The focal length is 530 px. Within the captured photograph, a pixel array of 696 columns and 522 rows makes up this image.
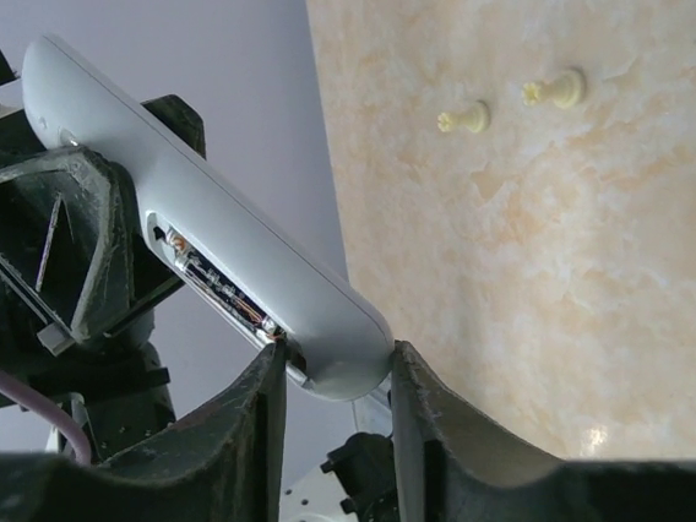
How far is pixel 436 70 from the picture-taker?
47.2 cm

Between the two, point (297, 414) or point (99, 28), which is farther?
point (297, 414)

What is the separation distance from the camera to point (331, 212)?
0.792 meters

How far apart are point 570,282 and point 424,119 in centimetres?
21.4

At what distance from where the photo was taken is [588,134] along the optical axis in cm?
34.2

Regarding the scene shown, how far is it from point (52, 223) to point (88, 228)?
1.8cm

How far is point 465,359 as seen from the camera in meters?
0.533

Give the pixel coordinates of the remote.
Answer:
(191,212)

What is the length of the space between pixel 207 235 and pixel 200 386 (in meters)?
0.661

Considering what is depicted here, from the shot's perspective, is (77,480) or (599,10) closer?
(77,480)

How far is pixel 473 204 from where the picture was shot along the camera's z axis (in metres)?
0.467

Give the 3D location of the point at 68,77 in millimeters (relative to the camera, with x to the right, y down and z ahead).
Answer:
(-80, -52, 152)

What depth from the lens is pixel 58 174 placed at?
5.96 inches

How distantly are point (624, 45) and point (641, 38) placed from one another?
0.036 feet

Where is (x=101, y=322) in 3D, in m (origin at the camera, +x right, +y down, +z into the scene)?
(-0.088, 0.022, 0.188)

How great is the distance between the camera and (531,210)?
0.404 m

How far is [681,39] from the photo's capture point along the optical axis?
276mm

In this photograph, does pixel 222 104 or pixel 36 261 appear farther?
pixel 222 104
